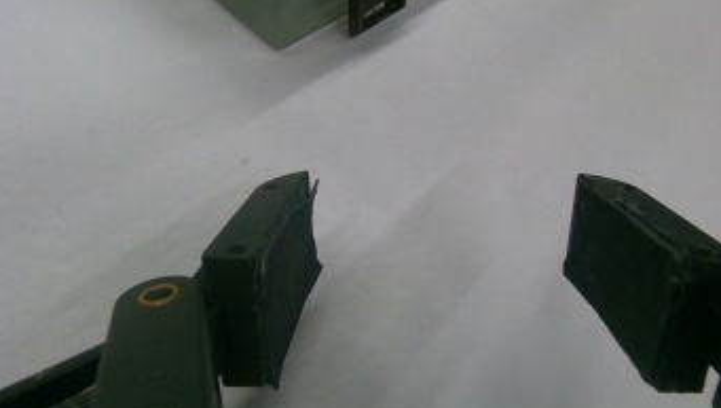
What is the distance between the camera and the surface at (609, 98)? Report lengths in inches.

The surface at (609, 98) sits about 7.0 inches away.

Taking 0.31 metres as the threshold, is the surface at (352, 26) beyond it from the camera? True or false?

false

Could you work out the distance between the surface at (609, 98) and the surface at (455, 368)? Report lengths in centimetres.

About 12.9 centimetres apart.

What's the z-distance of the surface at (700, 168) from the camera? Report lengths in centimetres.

It's roughly 16.9 centimetres from the lens.

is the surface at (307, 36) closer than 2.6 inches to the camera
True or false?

false

